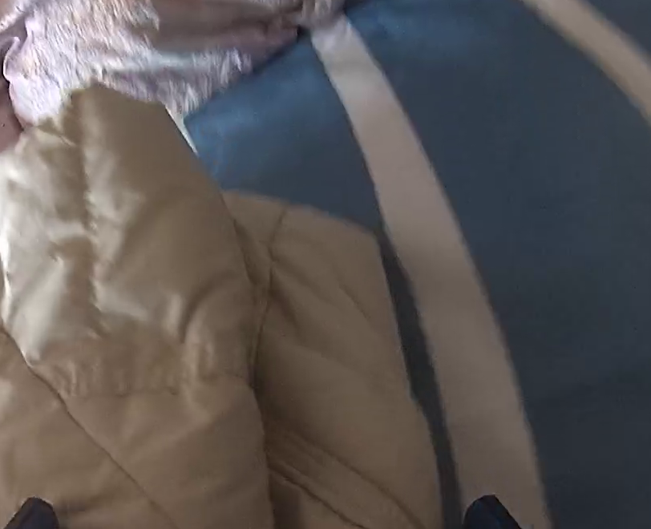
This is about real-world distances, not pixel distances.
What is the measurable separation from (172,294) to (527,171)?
158 mm

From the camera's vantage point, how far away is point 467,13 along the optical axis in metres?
0.264

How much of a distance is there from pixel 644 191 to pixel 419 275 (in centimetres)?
10.6

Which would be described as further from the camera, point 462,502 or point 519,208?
point 519,208

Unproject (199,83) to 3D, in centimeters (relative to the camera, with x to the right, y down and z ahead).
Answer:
(-8.4, -13.1, 32.5)

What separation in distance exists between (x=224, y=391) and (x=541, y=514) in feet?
0.377

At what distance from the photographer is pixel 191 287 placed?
0.412ft

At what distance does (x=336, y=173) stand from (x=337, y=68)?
0.086 meters

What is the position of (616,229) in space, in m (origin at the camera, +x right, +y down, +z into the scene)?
(0.115, -0.019, 0.172)

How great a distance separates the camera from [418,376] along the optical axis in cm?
18.5

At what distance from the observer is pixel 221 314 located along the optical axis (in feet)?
0.409

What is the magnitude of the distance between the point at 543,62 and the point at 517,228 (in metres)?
0.102

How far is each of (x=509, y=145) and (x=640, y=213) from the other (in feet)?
0.221

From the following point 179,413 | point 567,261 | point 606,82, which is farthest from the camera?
point 606,82

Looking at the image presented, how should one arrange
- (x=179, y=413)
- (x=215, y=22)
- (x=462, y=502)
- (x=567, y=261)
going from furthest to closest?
1. (x=215, y=22)
2. (x=567, y=261)
3. (x=462, y=502)
4. (x=179, y=413)

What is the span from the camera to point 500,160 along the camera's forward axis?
210 millimetres

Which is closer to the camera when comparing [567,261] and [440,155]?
[567,261]

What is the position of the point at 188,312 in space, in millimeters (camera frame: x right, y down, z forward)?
(-35, 12, 123)

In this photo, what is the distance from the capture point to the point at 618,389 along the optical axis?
14.7 centimetres

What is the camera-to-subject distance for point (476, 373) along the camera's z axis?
0.572 ft

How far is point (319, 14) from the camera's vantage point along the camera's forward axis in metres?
0.318

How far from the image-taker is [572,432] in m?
0.148

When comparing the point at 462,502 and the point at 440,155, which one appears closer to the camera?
the point at 462,502
